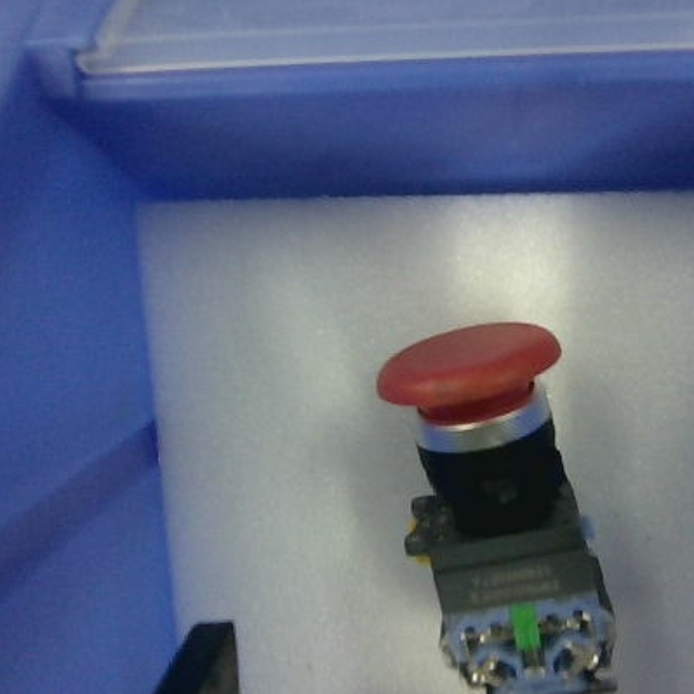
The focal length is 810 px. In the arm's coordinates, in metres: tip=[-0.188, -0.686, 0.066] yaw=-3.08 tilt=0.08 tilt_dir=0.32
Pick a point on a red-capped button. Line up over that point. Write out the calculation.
Red-capped button: at (493, 473)
Going straight down, the gripper lands at: (479, 596)
Gap right in the picture ≈ 0.003 m
Gap up in the picture ≈ 0.027 m
Picture right, in the arm's axes = (cos(yaw), sin(yaw)) = (cos(-3.08), sin(-3.08)) = (-0.998, -0.062)
Picture up, in the arm's axes = (-sin(yaw), cos(yaw)) = (0.062, -0.998)
Move = gap right × picture right + gap up × picture up = 0.003 × (-0.998, -0.062) + 0.027 × (0.062, -0.998) = (-0.001, -0.027) m
Target = tip + move = (-0.188, -0.686) + (-0.001, -0.027) = (-0.189, -0.713) m
Distance to move = √((-0.001)² + (-0.027)²) = 0.027 m
Lined up to begin with (within 0.02 m)? 0.027 ≥ 0.02, so no
